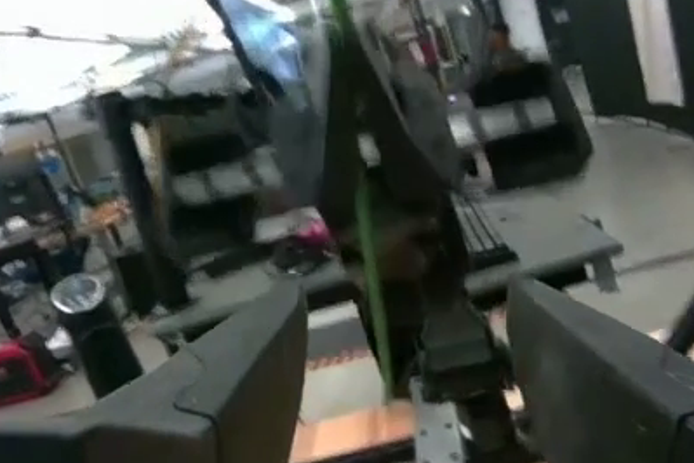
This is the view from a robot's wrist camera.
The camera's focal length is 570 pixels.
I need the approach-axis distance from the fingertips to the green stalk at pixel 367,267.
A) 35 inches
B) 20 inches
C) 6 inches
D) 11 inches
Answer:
C
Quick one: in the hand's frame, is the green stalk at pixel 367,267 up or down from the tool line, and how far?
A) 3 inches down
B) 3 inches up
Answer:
A
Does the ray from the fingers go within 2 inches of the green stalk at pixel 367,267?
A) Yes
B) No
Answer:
B
